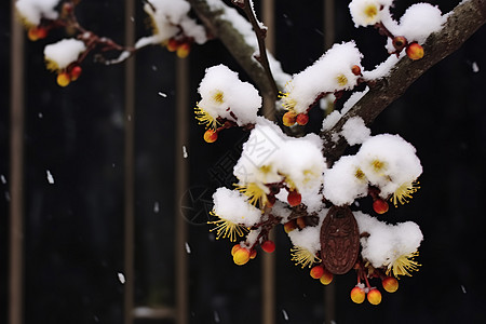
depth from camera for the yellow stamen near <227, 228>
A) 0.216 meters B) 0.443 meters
B) 0.443 meters

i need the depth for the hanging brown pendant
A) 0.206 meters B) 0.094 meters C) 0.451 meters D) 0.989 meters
C) 0.451 meters

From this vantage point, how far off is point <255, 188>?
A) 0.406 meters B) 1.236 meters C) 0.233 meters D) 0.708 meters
A) 0.406 meters

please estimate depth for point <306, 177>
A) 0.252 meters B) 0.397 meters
B) 0.397 meters

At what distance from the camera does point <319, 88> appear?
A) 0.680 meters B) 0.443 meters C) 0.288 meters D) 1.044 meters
B) 0.443 meters

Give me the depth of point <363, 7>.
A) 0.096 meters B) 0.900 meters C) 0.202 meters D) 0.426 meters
D) 0.426 meters

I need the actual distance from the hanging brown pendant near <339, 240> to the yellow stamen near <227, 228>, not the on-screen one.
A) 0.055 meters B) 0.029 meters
A) 0.055 meters

